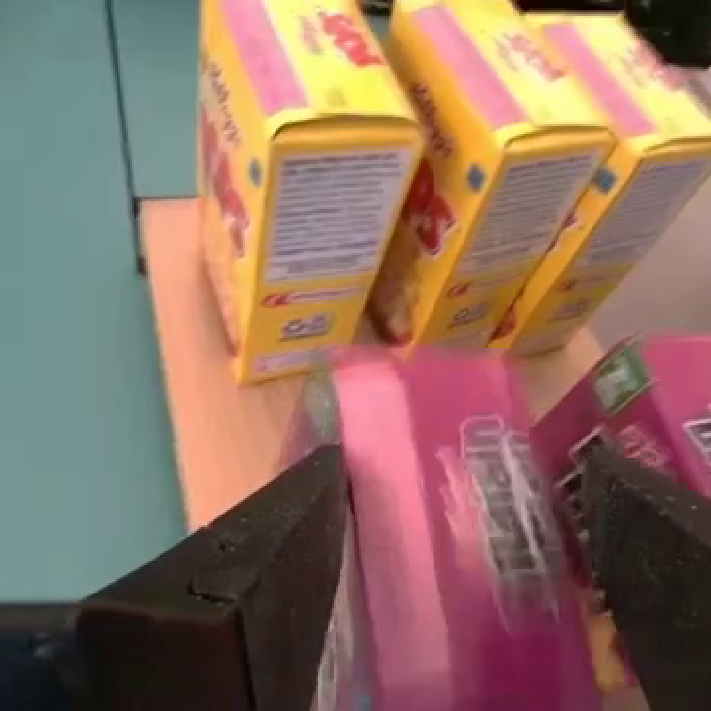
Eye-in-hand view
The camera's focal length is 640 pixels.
**Robot, how far are your fingertips from the pink box located at (451,516)?**
Approximately 0.008 metres.

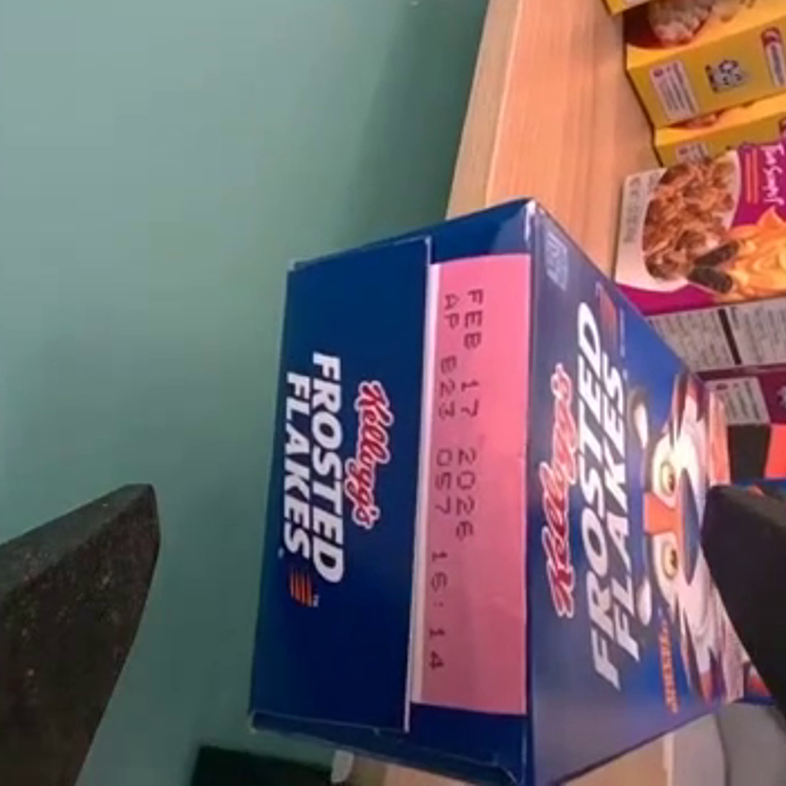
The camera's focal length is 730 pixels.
**Robot, how far are your fingertips from the blue cereal box located at (475,496)?**
Approximately 0.034 metres.

